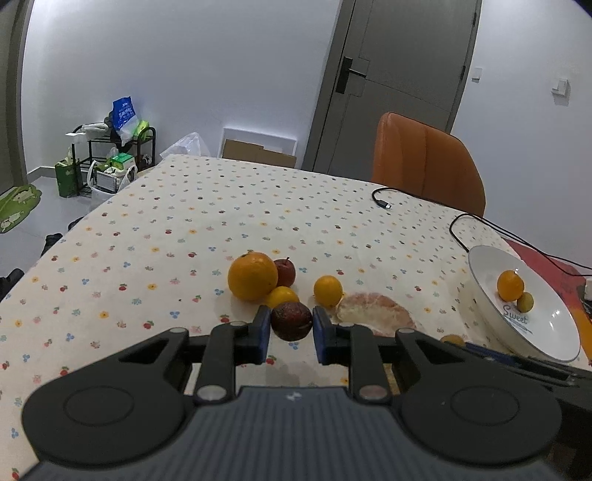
Copying the photo's arrangement of the yellow-green fruit near <525, 303> and the orange near <251, 273> onto a shelf, which side would the orange near <251, 273> occupy, right or left?
A. right
B. left
Answer:
B
Which side of the yellow-green fruit near <525, 303> would I tap, left or right as seen in the image, to move it farther from the orange near <251, 273>?
A. left
B. right
Answer:
A
